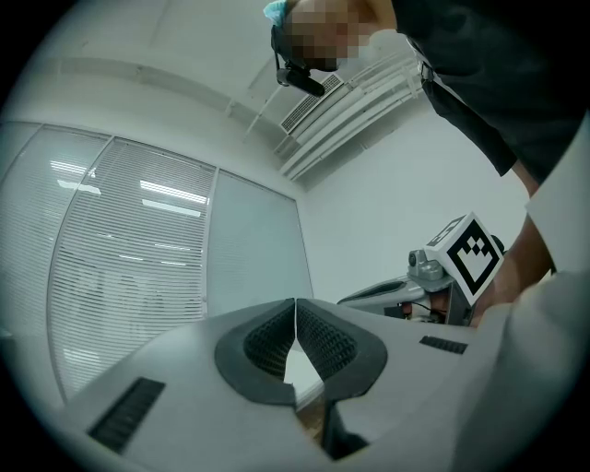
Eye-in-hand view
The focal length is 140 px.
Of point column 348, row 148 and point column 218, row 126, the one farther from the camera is point column 348, row 148.
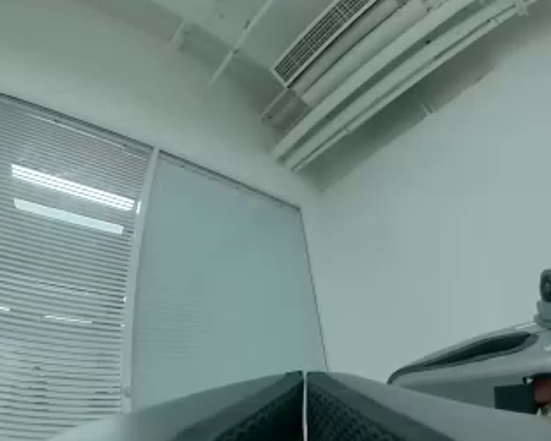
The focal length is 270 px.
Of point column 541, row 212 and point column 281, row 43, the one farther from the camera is point column 281, row 43.
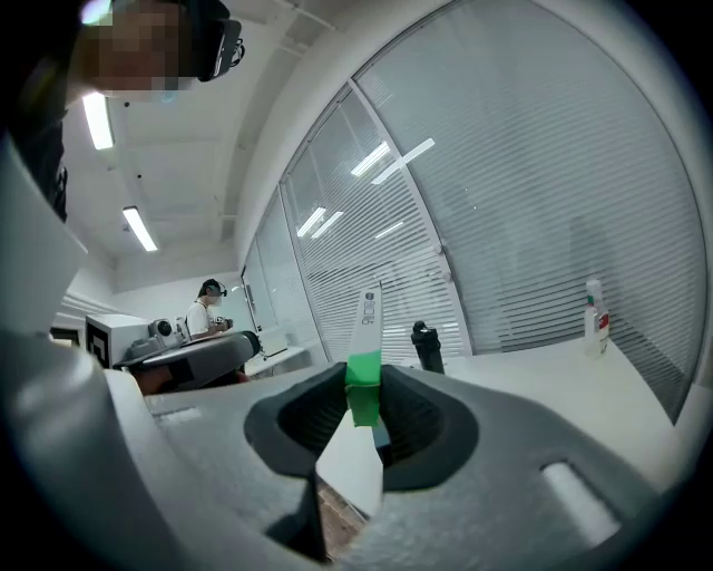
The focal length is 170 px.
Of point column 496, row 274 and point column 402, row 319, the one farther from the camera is point column 402, row 319.
